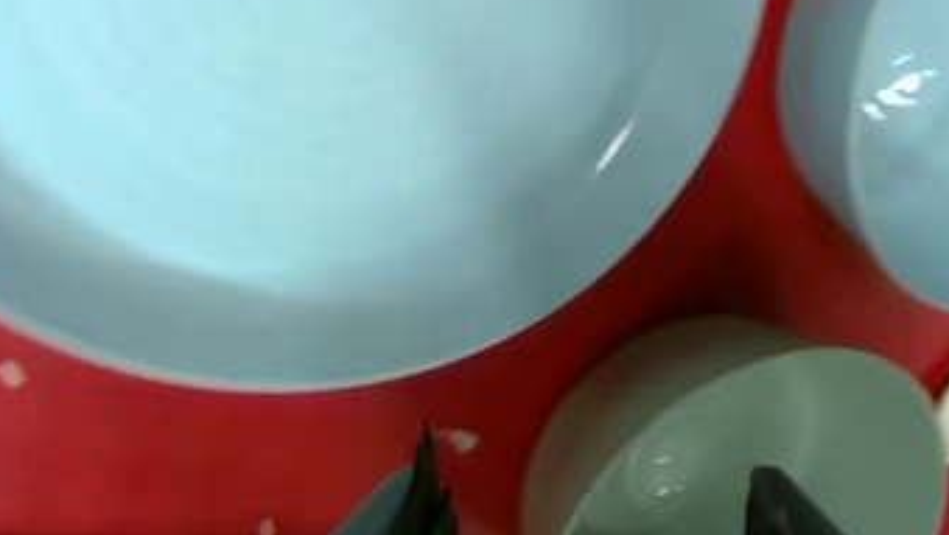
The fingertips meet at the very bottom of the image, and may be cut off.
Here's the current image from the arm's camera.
The gripper needs to line up with the bowl at (x=631, y=508); what side-to-side move does that take, in centimeters? Number only. Use signs: + is right.

+1.0

What depth would a depth sensor at the camera report for the bowl at (x=631, y=508), in centimeters? Number only.

26.4

